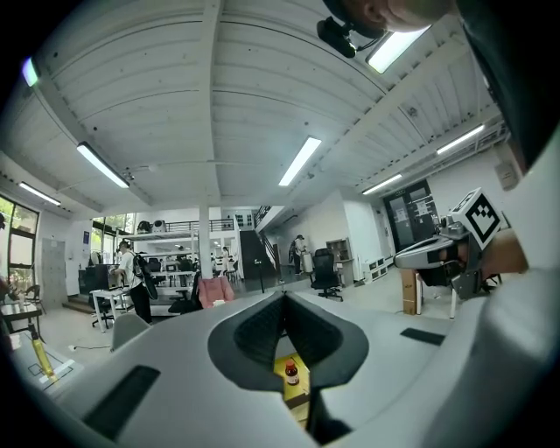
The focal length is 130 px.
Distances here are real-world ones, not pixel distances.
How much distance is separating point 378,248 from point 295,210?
3.316 meters

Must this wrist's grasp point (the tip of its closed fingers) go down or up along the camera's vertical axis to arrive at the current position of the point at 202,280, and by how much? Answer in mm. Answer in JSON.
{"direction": "down", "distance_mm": 1070}

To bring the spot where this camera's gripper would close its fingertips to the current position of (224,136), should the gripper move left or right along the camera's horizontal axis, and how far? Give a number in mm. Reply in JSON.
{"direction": "left", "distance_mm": 845}

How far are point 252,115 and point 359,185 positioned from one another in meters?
3.737

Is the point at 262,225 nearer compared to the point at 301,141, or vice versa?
the point at 301,141

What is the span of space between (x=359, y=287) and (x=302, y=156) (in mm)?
3319

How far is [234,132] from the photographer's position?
1579 mm

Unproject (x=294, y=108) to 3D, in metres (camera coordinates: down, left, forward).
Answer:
(-1.479, -0.146, 1.354)

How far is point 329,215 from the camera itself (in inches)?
162.76

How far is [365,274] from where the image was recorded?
3253 millimetres

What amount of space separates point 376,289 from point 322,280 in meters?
1.355

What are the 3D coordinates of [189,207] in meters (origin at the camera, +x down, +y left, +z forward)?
(-0.463, 2.423, 3.011)

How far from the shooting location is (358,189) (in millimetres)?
3897

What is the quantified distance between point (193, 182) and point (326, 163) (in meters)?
2.822

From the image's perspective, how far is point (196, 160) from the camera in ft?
6.309

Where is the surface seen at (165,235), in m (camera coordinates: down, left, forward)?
(0.230, 2.631, 2.410)

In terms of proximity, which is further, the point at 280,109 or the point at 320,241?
the point at 320,241

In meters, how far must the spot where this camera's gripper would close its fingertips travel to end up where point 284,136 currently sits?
2.198

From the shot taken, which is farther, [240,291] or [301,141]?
[240,291]

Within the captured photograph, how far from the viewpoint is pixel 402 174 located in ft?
7.746

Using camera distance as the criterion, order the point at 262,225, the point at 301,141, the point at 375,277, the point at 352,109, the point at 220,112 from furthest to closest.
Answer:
1. the point at 262,225
2. the point at 375,277
3. the point at 301,141
4. the point at 352,109
5. the point at 220,112

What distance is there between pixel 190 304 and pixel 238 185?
8.765ft

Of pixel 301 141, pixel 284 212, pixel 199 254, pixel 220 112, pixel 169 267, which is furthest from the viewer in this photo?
pixel 284 212

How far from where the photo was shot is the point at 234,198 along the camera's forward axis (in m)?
3.451

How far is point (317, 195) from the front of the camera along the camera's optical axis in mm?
4205

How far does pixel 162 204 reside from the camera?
9.029ft

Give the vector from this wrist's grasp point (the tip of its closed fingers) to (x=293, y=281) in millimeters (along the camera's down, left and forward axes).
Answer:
(1627, -314, 3696)
